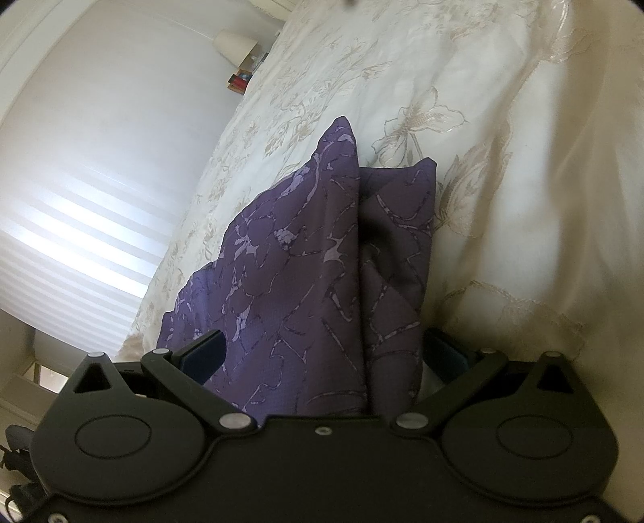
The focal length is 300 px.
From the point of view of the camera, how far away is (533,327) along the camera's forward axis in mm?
94

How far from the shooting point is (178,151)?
1474mm

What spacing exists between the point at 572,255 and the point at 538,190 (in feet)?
0.102

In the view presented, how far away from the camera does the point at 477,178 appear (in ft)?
0.415

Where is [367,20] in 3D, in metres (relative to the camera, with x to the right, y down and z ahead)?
(0.060, -0.368, 0.330)

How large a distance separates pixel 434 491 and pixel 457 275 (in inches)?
4.09

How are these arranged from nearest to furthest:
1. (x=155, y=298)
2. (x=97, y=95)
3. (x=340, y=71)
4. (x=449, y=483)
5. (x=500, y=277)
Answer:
(x=449, y=483) < (x=500, y=277) < (x=340, y=71) < (x=155, y=298) < (x=97, y=95)

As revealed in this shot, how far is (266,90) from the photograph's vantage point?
69.4 cm

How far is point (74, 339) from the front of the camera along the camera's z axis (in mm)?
1380

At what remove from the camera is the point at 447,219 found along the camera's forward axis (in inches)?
5.30

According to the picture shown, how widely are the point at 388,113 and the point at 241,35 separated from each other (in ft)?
5.751

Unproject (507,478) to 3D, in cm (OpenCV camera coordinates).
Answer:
(3.4, 4.0, 3.9)

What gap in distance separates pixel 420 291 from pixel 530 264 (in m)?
0.046

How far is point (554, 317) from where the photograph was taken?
8.7 cm

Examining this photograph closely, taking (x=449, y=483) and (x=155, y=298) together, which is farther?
(x=155, y=298)

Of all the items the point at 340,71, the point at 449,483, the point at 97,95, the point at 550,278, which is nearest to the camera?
the point at 449,483

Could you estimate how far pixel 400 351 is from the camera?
9.6cm

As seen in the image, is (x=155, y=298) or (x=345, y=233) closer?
(x=345, y=233)

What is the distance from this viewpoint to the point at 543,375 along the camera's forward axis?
0.218 feet

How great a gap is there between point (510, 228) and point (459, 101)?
0.319 feet

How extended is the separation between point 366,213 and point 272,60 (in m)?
1.031

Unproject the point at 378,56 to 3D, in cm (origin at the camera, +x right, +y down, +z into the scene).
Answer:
(5.6, -23.0, 26.3)
